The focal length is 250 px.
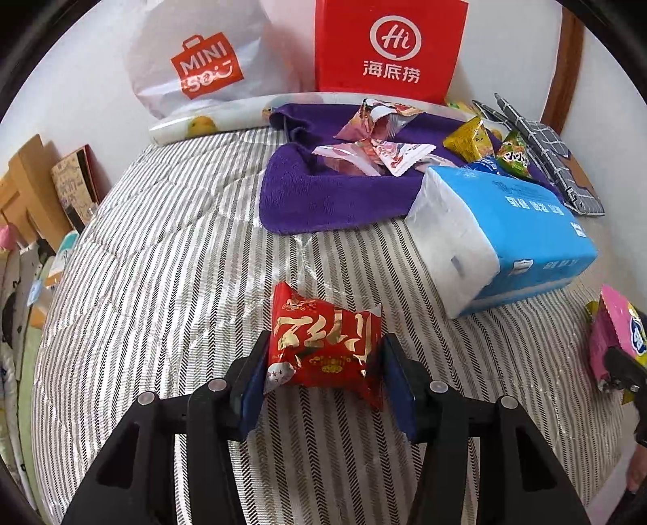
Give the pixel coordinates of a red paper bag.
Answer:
(388, 45)

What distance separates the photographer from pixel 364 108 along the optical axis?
0.721ft

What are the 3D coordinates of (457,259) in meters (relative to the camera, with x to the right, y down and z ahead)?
(0.072, -0.009, 0.126)

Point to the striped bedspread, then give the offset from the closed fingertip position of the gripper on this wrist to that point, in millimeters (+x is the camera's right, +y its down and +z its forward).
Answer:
(162, 283), offset (-112, -29, 10)

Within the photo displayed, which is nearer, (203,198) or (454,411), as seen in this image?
(454,411)

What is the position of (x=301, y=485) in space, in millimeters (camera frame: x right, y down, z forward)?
(-12, 94, 81)

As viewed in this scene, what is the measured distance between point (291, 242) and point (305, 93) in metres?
0.249

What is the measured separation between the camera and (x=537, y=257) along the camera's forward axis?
0.098 m

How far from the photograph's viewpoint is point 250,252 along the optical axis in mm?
161

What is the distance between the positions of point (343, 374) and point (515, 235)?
0.111 metres

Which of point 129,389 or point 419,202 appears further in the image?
point 419,202

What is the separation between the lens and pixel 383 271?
0.517 feet

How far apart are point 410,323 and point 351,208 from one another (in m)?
0.083

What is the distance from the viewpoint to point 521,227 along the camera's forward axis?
10.7 cm

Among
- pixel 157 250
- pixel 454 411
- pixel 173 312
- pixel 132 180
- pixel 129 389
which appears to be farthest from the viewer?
pixel 132 180

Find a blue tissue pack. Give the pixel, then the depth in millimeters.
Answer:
(506,230), 104 millimeters

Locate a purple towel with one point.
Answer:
(324, 202)

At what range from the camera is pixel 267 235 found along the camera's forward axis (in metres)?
0.172

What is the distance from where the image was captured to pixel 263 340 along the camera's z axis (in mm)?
105

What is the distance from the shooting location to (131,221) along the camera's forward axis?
178mm

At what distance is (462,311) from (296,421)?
0.108 meters

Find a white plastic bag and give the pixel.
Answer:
(202, 61)
